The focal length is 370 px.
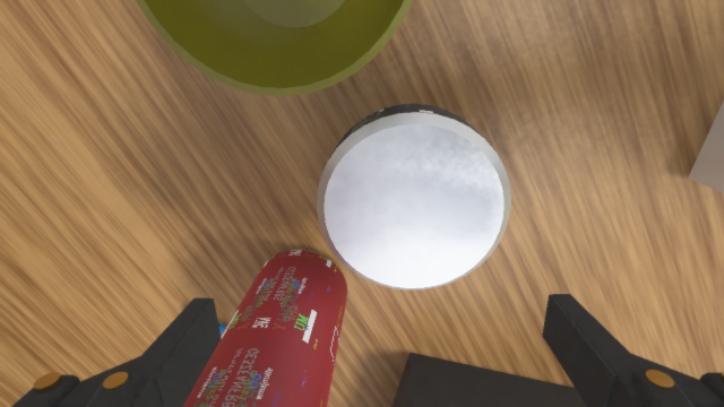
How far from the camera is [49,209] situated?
21.5 cm

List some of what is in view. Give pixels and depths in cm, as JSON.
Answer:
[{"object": "can", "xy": [413, 198], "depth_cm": 15.7}]

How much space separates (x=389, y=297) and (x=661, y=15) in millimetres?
185

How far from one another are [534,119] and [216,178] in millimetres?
164

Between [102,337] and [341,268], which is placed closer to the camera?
[341,268]

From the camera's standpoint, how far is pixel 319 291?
18.0 cm

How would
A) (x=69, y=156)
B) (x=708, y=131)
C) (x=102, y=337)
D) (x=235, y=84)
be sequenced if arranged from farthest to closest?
(x=102, y=337) > (x=69, y=156) > (x=708, y=131) > (x=235, y=84)

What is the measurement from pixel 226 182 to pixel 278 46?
0.078 meters

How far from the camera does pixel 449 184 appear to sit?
0.154 metres

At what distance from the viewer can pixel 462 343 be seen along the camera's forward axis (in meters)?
0.228

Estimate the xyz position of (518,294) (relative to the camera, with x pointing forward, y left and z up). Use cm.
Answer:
(21.2, -9.0, -5.2)

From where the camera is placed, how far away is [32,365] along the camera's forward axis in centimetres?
26.6

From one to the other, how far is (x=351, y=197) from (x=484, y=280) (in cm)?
10.2

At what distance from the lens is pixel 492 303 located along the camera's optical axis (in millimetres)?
216

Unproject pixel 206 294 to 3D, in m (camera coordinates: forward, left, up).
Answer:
(0.230, 0.096, -0.056)

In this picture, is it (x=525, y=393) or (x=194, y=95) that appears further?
(x=525, y=393)

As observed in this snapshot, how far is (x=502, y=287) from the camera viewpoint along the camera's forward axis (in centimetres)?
21.1

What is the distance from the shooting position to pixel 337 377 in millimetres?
247
